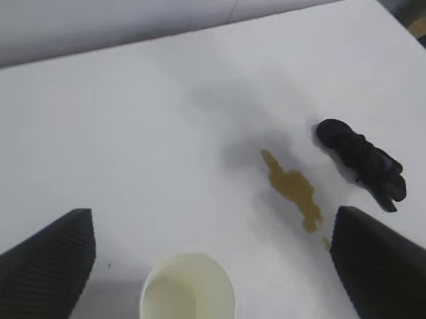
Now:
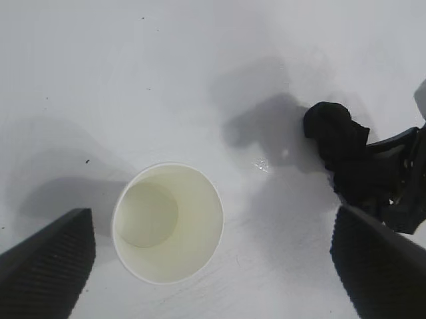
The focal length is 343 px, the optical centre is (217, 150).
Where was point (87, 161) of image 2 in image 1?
[109, 265]
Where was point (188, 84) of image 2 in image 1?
[187, 184]
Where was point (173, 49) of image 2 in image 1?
[171, 158]
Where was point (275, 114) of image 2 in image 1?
[267, 197]
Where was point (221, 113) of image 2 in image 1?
[219, 204]
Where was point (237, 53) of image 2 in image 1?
[224, 152]
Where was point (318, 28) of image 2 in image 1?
[287, 122]
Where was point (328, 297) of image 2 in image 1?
out of view
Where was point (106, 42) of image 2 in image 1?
[116, 162]
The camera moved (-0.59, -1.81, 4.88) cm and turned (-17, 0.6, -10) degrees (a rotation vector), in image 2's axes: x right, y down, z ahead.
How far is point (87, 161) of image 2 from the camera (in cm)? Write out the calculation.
In image 1: (109, 265)
Lens distortion: small
With the camera's turn undone = (109, 265) rotated by (17, -0.6, 10) degrees = (101, 140)
Disparity in y = 140 − 161 = -21 px
Pixels from centre = 140 − 150 = -10 px
Depth = (focal length × move down − pixels from centre × move ahead) / disparity = (343 × (-1.81) − (-10) × 4.88) / (-21) = (-620.83 − (-48.8)) / (-21) = -572.03 / (-21) = 27.2 cm
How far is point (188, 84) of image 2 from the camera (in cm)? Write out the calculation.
In image 1: (187, 184)
Lens distortion: small
With the camera's turn undone = (187, 184) rotated by (17, -0.6, 10) degrees = (186, 75)
Disparity in y = 75 − 84 = -9 px, too small to triangulate
Depth ≈ 31.6 cm
